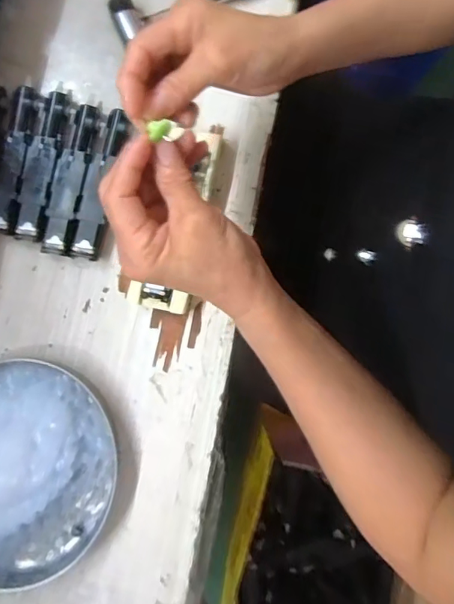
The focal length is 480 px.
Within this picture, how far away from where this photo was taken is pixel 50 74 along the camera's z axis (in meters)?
0.38

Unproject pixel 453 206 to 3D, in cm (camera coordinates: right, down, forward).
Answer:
(21.9, -10.0, 44.6)

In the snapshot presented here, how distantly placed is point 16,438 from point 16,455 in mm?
11

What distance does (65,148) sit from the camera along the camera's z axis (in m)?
0.36

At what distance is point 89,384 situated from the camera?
403 mm

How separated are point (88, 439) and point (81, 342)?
0.07m

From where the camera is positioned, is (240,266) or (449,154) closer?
(240,266)

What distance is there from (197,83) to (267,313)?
136 mm

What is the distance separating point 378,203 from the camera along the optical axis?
0.47 m

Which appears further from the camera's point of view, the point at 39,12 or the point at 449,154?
the point at 449,154

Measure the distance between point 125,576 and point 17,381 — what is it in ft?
0.52

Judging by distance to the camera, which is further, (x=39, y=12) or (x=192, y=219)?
(x=39, y=12)

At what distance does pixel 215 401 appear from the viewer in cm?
39.9

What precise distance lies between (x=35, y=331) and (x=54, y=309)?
0.88 inches

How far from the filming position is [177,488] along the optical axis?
1.329 feet

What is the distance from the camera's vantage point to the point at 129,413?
0.41m

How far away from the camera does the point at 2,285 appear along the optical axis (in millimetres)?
396

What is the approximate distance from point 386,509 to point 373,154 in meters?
0.31

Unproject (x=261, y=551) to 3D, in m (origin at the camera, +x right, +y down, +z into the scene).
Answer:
(0.052, 0.319, 0.819)

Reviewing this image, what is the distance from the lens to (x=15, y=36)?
37.6cm

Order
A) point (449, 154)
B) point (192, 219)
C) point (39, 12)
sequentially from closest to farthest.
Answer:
point (192, 219) → point (39, 12) → point (449, 154)

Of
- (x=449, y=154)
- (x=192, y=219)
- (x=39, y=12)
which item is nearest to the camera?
(x=192, y=219)

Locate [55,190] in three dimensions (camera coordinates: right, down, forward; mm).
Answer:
(-134, -95, 368)
